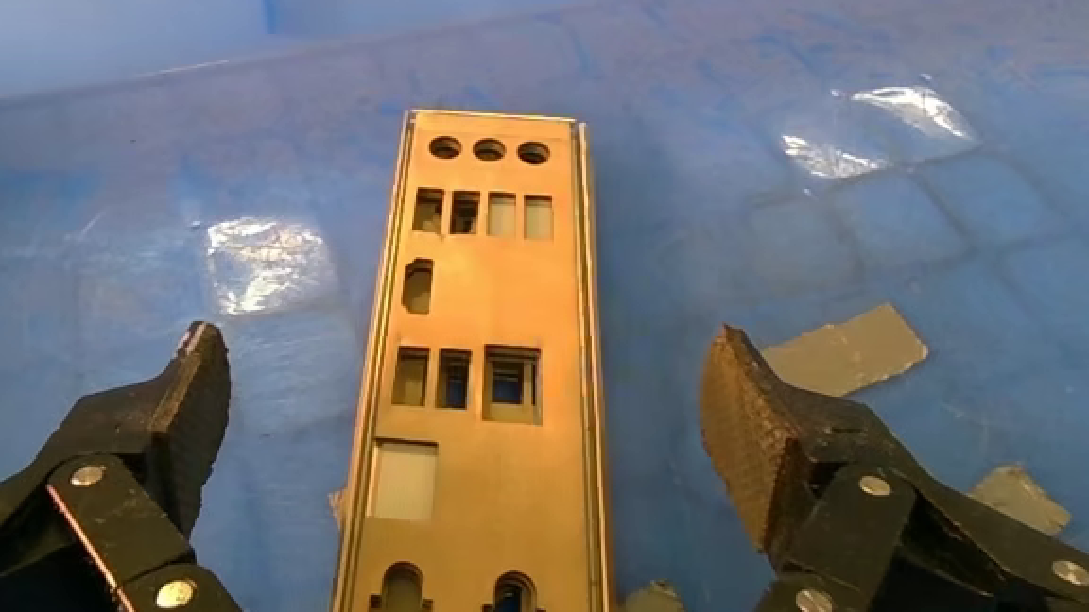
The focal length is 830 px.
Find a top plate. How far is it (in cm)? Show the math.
Location: (484, 478)
Opposite edges: (360, 403), (600, 405)
Apparent span = sqrt((600 - 360)**2 + (405 - 403)**2) = 240 px
Real span ~ 4.8 cm
Depth = focal length * real span / apparent span = 830 * 4.8 / 240 = 16.6 cm
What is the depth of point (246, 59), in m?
0.253
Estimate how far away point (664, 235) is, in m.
0.211
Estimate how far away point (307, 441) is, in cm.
17.5
